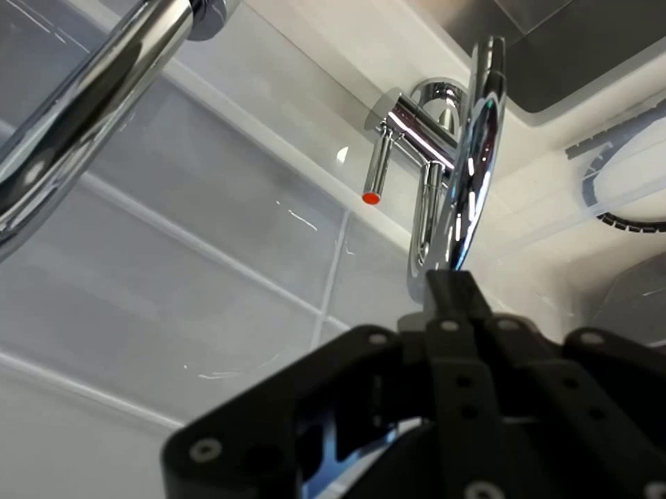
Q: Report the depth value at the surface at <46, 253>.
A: 10.2 inches.
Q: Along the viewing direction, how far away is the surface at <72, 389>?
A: 9.7 inches.
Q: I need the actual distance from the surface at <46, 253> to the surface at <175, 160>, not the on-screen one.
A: 3.9 inches.
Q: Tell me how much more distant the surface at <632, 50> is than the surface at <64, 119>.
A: 7.6 inches.
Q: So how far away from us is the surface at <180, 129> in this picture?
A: 13.2 inches.
